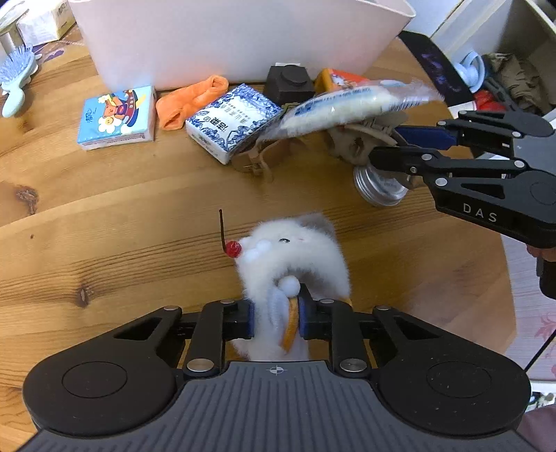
Is the gap between the camera and the cartoon tissue pack @ (117, 116) smaller than 70 millimetres? Write 1 for yes and 0 for no. 0
Distance of the white plush cat @ (295, 250) from the lens? That's 132 millimetres.
How far is the orange cloth @ (191, 101) from where the picture was taken? Depth: 179 millimetres.
Work out how far the black box @ (288, 81) is from the camera's viewpoint. 180 millimetres, roughly.
depth of the silver tin @ (378, 187) 203 millimetres.
What's the camera's distance to the wooden table @ (121, 222)? 162 millimetres or so.
Need depth of the blue-patterned tissue pack @ (232, 121) from the camera. It's roughly 178 millimetres from the lens.
